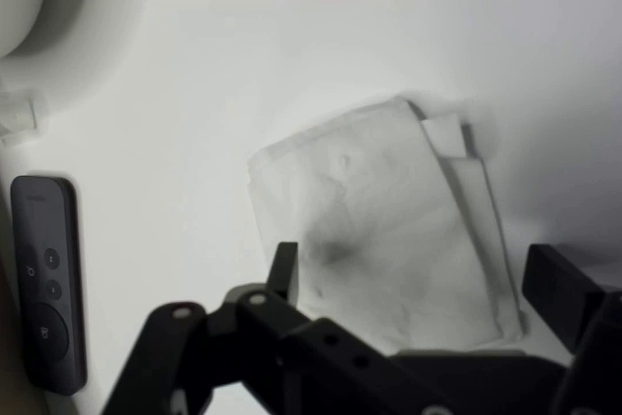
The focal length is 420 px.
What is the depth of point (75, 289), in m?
0.263
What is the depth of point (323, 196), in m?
0.172
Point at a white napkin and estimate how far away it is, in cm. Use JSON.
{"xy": [383, 230], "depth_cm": 17.0}
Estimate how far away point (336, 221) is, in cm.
17.2
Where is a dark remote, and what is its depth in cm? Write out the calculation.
Location: (46, 282)
Endpoints: (41, 176), (56, 393)
Span in the image = √((56 − 41)² + (393 − 176)²) = 218 px
Real span ≈ 14.3 cm
Depth = focal length × real span / span in the image = 420 × 14.3 / 218 = 27.6 cm
